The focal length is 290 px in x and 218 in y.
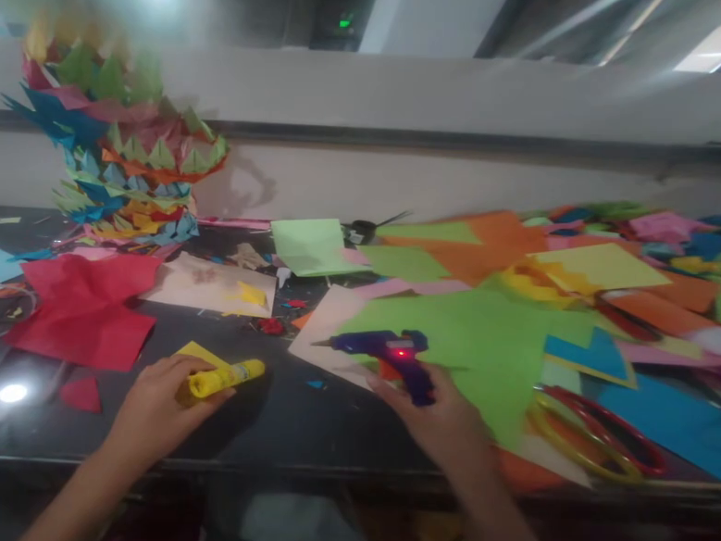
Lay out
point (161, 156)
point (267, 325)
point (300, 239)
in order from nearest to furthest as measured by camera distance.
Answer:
point (161, 156) < point (267, 325) < point (300, 239)

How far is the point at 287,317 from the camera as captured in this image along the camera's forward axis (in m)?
0.429

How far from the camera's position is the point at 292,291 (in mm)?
489

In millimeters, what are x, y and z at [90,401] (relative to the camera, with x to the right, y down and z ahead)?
(-267, 188, 226)

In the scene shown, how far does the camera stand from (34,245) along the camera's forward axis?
360 mm

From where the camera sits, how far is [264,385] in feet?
1.054

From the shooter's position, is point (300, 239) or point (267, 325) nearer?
point (267, 325)

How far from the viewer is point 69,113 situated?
21.7 centimetres

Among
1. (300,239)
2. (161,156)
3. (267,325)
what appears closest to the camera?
(161,156)

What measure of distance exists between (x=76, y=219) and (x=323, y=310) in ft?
1.511

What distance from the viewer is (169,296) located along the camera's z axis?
14.80 inches

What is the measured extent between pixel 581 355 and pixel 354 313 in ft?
0.975

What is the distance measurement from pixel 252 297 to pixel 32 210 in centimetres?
63.7

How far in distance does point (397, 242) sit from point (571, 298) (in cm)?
28.4

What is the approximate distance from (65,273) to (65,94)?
292mm

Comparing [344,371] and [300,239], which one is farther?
[300,239]

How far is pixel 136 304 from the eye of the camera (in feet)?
1.107

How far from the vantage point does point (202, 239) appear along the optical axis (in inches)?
21.73

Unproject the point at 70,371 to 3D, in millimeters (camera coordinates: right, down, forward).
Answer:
(-308, 157, 233)

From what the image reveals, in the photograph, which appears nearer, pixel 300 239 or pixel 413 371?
pixel 413 371

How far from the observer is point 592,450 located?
417mm

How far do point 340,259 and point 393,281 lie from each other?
10.7cm

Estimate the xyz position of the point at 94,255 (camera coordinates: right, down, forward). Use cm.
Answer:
(-46.8, -3.5, 40.0)
